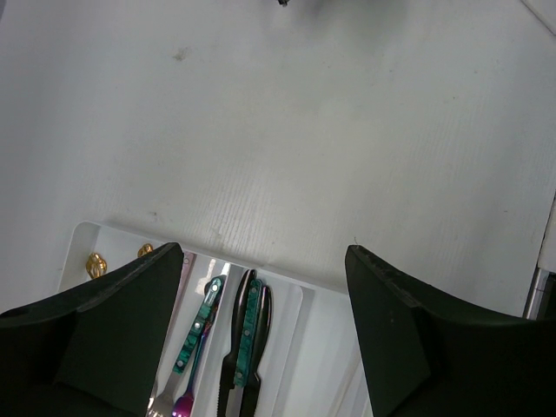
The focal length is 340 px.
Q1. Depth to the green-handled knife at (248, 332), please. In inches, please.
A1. 14.3 inches, roughly.

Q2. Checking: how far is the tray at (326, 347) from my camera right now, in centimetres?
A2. 36.4 centimetres from the camera.

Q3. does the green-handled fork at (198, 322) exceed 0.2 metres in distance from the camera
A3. Yes.

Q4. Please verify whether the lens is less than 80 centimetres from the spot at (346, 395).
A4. Yes.

